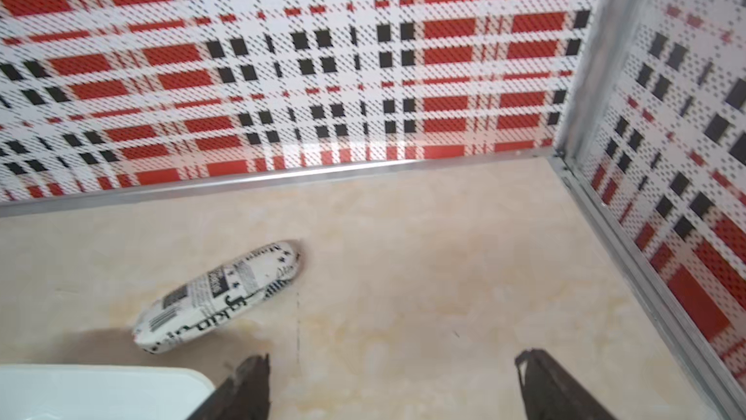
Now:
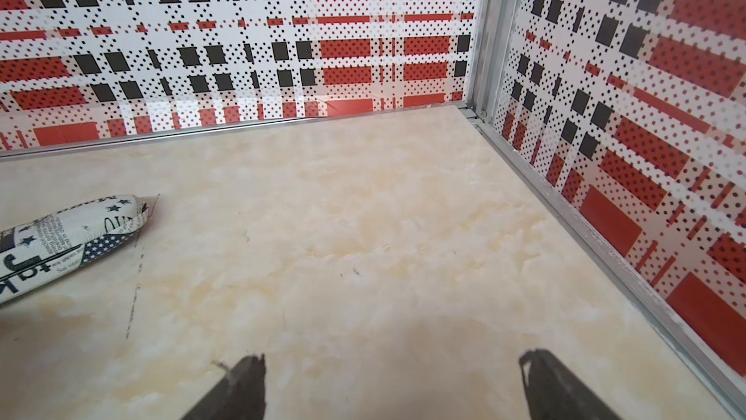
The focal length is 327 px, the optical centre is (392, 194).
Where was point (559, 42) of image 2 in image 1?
[662, 119]
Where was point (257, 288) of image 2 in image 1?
[381, 336]
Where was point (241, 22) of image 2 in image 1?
[360, 86]
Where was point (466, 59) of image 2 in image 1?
[561, 110]
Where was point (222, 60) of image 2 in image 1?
[341, 114]
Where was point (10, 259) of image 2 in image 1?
[227, 298]
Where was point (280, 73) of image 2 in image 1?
[387, 123]
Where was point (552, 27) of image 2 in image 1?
[657, 103]
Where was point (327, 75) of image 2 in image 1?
[426, 124]
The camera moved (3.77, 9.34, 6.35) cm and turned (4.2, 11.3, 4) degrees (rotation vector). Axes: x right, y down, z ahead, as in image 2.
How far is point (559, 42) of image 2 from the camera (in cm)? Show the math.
Same point in image 1: (662, 119)
Lens distortion: small, but non-square pixels can throw off triangulation
Estimated depth ≈ 37.5 cm
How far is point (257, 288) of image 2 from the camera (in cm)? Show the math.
Same point in image 1: (381, 336)
Lens distortion: small, but non-square pixels can throw off triangulation
Estimated depth ≈ 24.8 cm
